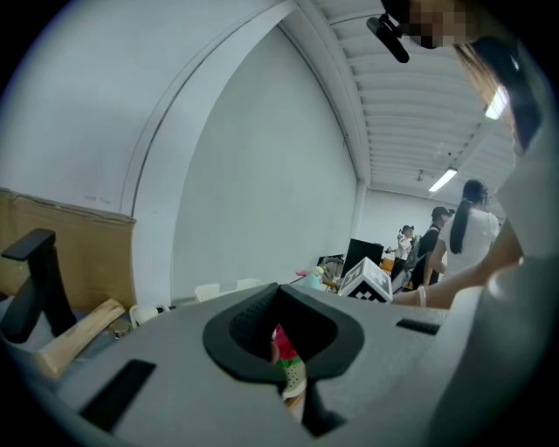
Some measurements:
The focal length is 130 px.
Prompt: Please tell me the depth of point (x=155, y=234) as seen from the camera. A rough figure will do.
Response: 0.23 m

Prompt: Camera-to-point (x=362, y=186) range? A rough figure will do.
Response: 3.29 m

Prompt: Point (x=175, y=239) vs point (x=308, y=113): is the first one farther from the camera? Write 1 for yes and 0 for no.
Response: 0

